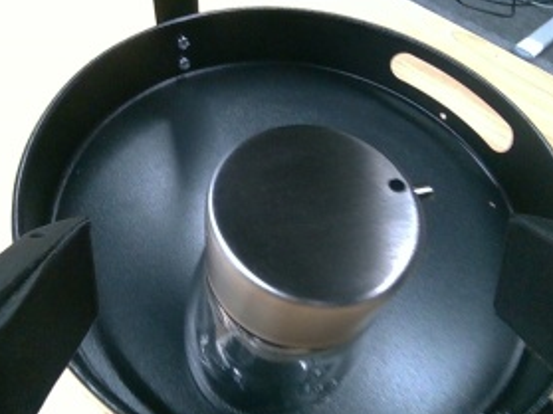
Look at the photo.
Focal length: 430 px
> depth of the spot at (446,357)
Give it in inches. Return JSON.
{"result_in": 7.7}
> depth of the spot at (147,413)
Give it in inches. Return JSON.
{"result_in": 6.4}
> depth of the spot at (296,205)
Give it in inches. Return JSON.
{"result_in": 3.9}
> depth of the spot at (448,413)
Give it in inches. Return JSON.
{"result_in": 7.1}
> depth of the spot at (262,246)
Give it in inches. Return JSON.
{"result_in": 3.6}
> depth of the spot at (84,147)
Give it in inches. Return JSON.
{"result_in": 8.9}
